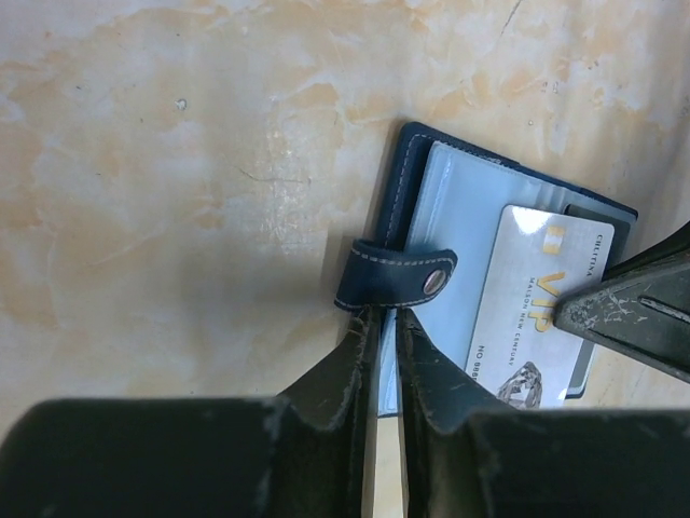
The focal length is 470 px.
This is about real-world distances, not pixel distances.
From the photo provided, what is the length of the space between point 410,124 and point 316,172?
0.034 meters

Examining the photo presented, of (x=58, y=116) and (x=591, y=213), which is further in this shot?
(x=591, y=213)

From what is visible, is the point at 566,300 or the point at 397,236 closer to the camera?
the point at 397,236

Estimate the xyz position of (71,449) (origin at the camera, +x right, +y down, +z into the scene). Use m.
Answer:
(-0.018, 0.013, 0.033)

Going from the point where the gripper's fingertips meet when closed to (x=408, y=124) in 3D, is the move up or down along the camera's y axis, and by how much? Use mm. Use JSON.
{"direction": "up", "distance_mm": 62}

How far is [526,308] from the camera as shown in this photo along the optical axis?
187mm

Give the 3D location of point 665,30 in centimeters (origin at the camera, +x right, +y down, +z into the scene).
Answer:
(15.4, -11.0, 20.8)

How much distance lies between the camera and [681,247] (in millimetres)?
186

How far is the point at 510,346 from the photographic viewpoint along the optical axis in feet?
0.622

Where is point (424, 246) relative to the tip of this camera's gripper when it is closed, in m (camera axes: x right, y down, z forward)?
(0.014, -0.024, 0.009)

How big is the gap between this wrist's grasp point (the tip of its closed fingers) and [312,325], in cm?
2.4

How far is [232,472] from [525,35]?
17.9cm

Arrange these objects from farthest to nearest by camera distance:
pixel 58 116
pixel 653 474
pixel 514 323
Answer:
pixel 514 323 → pixel 58 116 → pixel 653 474

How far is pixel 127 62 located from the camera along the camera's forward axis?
0.109 metres

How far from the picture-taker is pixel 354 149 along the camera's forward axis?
0.142m

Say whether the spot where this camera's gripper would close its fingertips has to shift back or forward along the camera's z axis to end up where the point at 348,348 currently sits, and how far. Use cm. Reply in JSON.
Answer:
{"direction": "back", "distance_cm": 3.7}

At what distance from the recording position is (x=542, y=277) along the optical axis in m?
0.186

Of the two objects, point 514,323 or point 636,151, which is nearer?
point 514,323

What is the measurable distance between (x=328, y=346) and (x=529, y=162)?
0.404 ft

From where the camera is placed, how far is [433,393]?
81 mm

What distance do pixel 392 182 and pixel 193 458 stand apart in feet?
0.400

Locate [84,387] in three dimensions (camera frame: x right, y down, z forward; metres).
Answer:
(-0.065, 0.032, 0.122)

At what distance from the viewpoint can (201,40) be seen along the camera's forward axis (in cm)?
11.5

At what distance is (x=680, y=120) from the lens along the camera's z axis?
0.771ft

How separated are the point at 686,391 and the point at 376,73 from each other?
353 mm

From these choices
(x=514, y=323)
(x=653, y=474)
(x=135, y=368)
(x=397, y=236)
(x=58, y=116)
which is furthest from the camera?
(x=514, y=323)

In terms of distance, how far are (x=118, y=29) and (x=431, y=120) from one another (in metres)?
0.092
